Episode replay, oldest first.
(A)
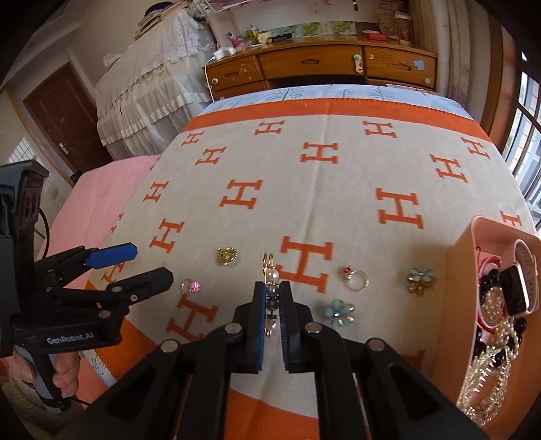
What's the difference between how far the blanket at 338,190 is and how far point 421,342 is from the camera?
9.5 cm
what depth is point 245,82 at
87.2 cm
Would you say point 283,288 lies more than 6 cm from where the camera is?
yes
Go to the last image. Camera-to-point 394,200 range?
17.7 cm
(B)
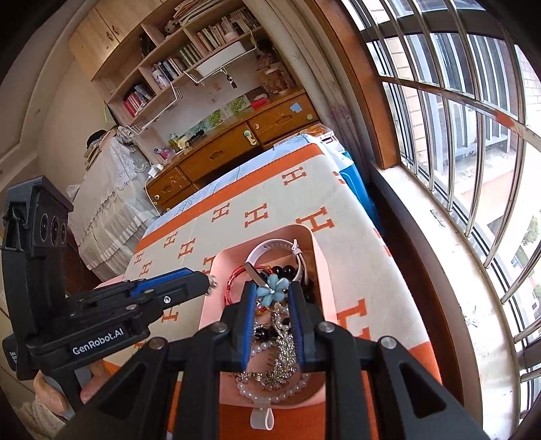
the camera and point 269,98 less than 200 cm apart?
yes
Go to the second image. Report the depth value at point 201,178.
117.8 cm
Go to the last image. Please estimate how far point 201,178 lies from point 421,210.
115.0 cm
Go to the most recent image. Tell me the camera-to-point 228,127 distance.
96.3 cm
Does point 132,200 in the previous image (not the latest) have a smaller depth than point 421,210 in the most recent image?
yes
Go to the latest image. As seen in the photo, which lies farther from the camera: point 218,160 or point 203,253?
point 218,160
